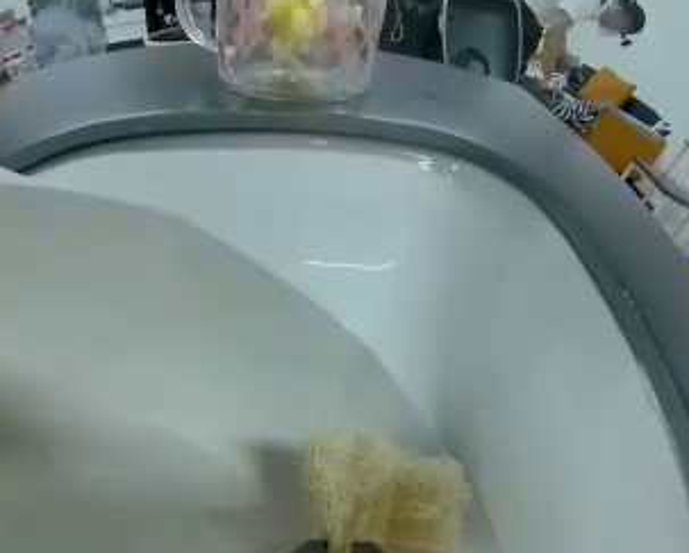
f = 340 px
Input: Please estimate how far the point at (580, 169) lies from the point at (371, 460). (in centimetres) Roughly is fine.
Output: It comes to 23 centimetres.
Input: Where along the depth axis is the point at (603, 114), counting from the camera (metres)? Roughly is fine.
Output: About 2.12 metres from the camera.
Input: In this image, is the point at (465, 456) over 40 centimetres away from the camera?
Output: no
